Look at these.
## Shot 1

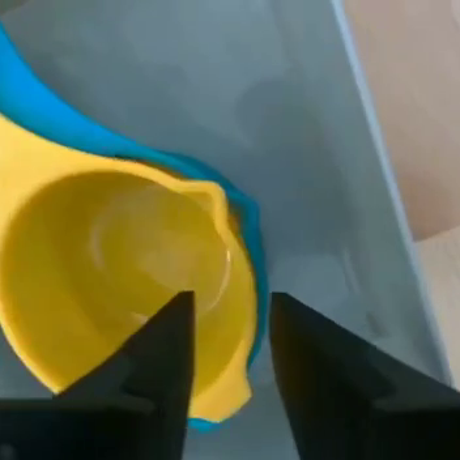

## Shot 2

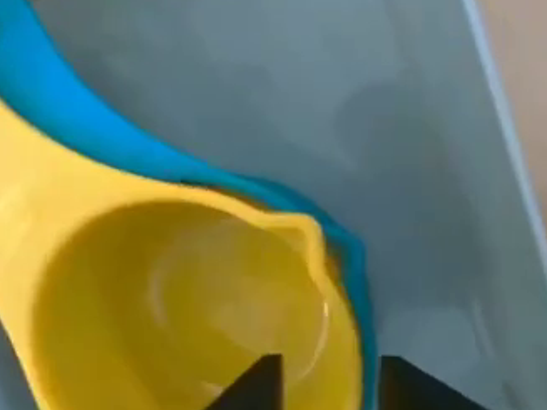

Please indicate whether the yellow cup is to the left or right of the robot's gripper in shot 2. Left.
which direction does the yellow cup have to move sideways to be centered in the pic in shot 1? Right.
